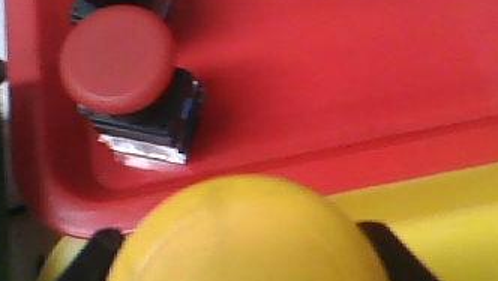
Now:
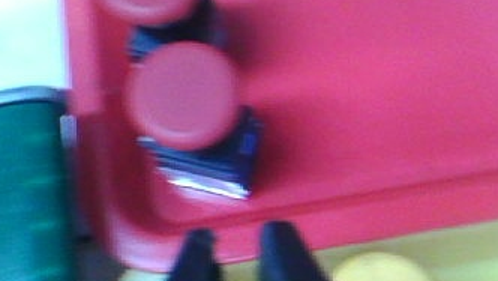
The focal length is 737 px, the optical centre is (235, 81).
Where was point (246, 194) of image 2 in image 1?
[184, 158]
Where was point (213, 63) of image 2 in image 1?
[149, 27]
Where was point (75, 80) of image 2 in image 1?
[12, 47]
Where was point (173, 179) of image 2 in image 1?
[114, 145]
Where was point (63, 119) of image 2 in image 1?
[2, 87]
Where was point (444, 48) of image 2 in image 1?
[394, 15]
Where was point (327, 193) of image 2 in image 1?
[273, 159]
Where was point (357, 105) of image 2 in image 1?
[305, 72]
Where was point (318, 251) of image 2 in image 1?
hidden
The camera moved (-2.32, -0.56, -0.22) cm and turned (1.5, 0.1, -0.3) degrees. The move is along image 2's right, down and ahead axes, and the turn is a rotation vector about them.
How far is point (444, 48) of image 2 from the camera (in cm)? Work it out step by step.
In image 1: (394, 15)
Lens distortion: small
With the camera's turn undone = (394, 15) rotated by (-1.5, -0.1, 0.3) degrees = (393, 35)
Disparity in x = 393 − 444 = -51 px
Pixels from centre = 393 − 235 = 158 px
Depth = (focal length × move right − pixels from centre × move ahead) ÷ disparity = (737 × (-2.32) − 158 × (-0.22)) ÷ (-51) = (-1709.84 − (-34.76)) ÷ (-51) = -1675.08 ÷ (-51) = 32.8 cm
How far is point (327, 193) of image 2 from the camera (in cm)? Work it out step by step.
In image 1: (273, 159)
Lens distortion: small
With the camera's turn undone = (273, 159) rotated by (-1.5, -0.1, 0.3) degrees = (271, 179)
Disparity in x = 271 − 327 = -56 px
Pixels from centre = 271 − 235 = 36 px
Depth = (focal length × move right − pixels from centre × move ahead) ÷ disparity = (737 × (-2.32) − 36 × (-0.22)) ÷ (-56) = (-1709.84 − (-7.92)) ÷ (-56) = -1701.92 ÷ (-56) = 30.4 cm
